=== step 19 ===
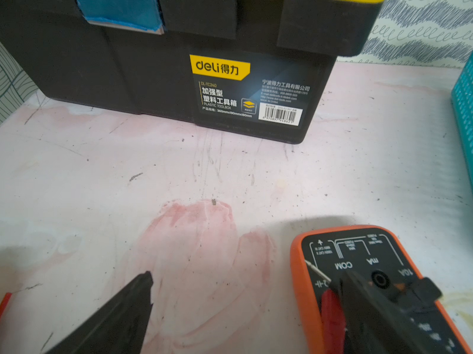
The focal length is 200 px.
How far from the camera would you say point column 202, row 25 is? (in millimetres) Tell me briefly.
Maybe 140 millimetres.

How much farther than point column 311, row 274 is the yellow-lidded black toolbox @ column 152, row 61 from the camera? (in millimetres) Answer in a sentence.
That's about 65 millimetres.

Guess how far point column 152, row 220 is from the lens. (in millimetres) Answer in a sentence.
It's 177 millimetres away.

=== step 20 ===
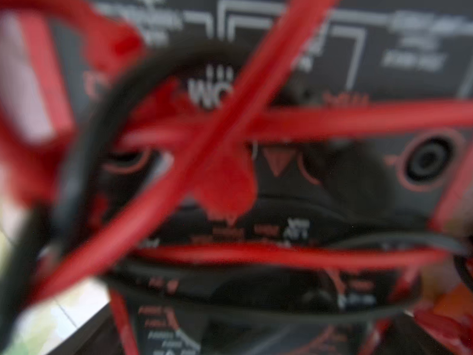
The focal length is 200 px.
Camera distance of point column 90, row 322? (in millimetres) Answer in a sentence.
It's 70 millimetres away.

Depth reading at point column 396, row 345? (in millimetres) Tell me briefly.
64 millimetres from the camera.

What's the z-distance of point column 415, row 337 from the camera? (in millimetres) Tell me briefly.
About 58 millimetres.

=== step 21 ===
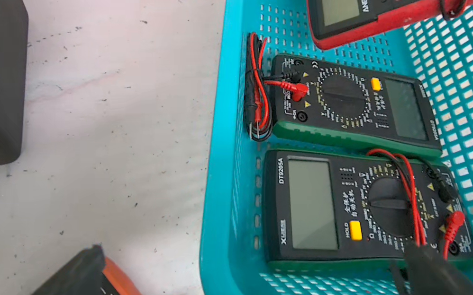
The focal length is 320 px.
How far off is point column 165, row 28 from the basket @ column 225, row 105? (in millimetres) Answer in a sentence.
It's about 183 millimetres.

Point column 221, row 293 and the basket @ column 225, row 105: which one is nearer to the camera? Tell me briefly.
Closer: point column 221, row 293

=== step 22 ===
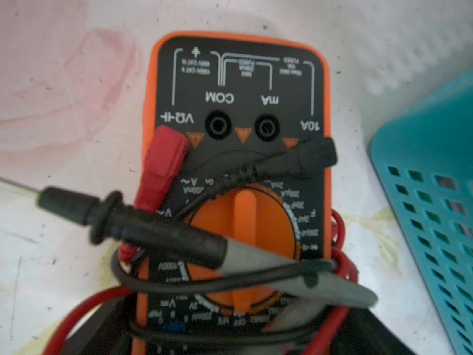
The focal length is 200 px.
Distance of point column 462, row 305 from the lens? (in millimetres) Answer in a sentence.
Point column 462, row 305 sits about 111 millimetres away.

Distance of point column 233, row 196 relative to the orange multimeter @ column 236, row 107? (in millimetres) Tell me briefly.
Approximately 32 millimetres.

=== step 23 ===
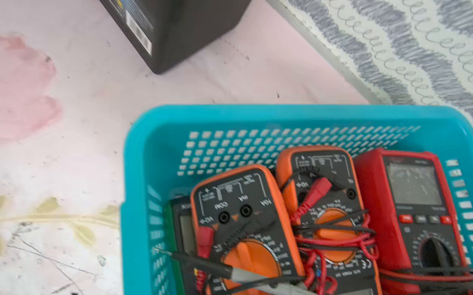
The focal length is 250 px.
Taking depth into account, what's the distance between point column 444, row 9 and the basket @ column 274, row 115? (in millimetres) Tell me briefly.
270 millimetres

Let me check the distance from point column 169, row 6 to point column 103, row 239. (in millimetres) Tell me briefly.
~201 millimetres

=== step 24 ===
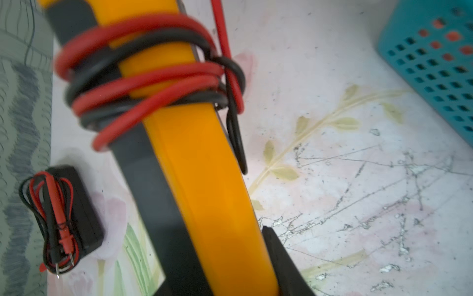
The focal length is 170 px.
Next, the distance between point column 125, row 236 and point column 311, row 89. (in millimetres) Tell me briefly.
Roughly 295 millimetres in a straight line.

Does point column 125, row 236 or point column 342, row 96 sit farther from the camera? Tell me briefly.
Probably point column 125, row 236.

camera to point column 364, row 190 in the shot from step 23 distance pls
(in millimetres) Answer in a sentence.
The depth is 277 millimetres.

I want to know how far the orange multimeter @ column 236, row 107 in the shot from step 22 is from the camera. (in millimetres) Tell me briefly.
Close to 76 millimetres.

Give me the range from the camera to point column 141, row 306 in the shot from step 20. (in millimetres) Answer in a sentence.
That's 64 millimetres.

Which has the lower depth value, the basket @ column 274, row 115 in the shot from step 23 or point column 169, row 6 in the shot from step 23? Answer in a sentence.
The closer one is point column 169, row 6 in the shot from step 23.

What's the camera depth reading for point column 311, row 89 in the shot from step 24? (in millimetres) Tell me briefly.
181 millimetres, roughly.

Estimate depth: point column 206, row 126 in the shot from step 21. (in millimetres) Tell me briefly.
Roughly 297 millimetres from the viewpoint.

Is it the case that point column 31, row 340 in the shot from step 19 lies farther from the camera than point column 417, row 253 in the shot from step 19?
No.

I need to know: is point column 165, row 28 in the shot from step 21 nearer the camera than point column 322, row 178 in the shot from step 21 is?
No.

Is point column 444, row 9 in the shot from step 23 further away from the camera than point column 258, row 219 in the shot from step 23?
Yes.

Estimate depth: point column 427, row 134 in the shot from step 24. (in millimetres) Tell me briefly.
About 161 millimetres from the camera.

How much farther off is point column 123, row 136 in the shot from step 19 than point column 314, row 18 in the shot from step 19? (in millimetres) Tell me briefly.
113 millimetres, approximately.

